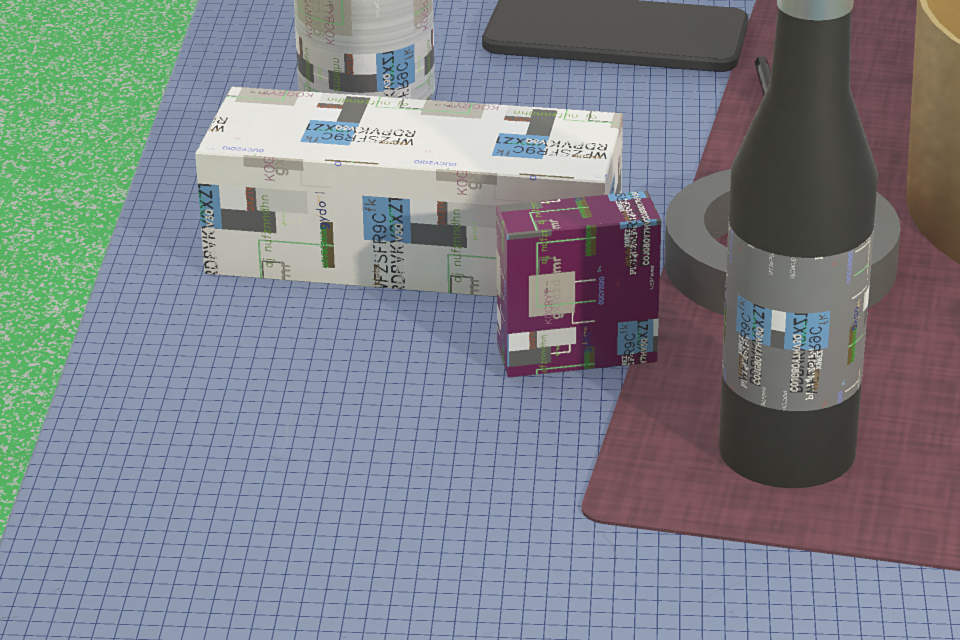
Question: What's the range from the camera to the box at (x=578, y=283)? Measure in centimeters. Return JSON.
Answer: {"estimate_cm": 118.7}

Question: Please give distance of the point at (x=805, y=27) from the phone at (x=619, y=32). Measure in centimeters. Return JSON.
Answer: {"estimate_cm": 46.1}

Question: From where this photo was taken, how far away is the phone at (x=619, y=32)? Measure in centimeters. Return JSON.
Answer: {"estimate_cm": 149.2}

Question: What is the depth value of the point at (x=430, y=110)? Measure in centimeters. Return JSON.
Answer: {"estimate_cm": 128.9}

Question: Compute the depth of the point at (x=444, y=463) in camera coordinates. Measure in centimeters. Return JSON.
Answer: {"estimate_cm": 115.5}

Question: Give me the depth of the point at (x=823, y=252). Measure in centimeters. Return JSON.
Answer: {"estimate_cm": 107.2}

